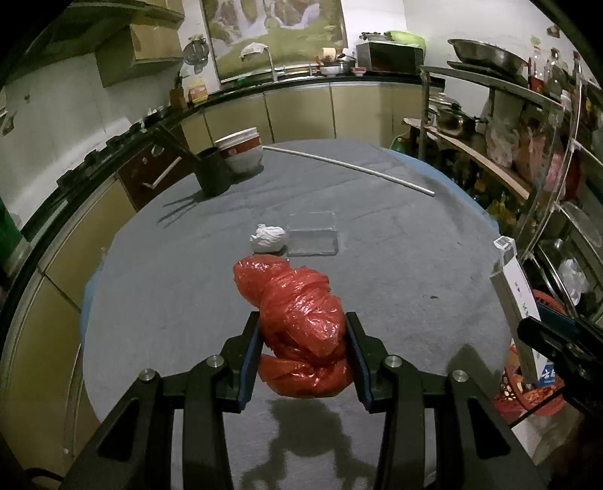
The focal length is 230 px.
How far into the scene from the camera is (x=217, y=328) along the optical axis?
275 mm

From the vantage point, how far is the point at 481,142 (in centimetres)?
65.9

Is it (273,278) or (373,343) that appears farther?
(273,278)

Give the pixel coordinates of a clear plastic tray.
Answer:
[313,237]

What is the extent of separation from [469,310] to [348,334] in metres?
0.235

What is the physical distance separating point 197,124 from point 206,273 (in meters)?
1.366

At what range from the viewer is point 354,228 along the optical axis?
0.366 m

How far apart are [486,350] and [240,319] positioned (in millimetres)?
311

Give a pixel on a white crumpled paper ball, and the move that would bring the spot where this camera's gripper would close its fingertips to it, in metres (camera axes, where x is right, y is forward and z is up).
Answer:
(268, 238), offset (-0.045, 0.195, 0.062)

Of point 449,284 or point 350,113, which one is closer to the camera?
point 449,284

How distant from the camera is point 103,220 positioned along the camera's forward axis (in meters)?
0.506

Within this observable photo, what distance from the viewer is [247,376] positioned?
7.5cm

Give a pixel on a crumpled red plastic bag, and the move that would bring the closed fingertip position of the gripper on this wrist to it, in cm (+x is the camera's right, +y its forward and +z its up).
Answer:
(298, 321), offset (-0.1, -3.3, 0.8)

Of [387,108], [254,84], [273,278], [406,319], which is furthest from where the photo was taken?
[254,84]

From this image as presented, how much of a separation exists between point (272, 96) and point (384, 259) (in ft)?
4.613

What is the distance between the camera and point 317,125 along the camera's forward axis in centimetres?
136.8

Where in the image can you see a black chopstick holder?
[213,171]

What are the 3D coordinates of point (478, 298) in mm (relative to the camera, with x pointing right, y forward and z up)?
(238, 239, -54)

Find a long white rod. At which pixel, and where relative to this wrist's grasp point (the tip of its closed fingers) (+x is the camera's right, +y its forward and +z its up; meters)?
(352, 166), offset (0.123, 0.384, 0.256)

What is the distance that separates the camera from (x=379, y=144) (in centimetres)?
146.7

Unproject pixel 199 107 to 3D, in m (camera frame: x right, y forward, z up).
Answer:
(-0.667, 1.184, 0.999)

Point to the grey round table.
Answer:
[395, 271]

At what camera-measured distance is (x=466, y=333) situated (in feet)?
0.703
